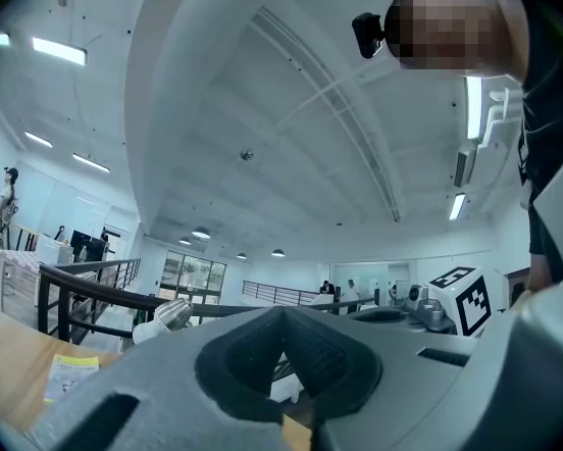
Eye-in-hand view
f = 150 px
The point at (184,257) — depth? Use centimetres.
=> 653.6 cm.
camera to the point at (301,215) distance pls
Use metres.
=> 5.356 m.
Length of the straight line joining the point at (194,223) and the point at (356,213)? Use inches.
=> 260.1 in.
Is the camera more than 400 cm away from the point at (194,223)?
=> Yes.
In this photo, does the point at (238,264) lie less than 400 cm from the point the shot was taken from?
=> No.
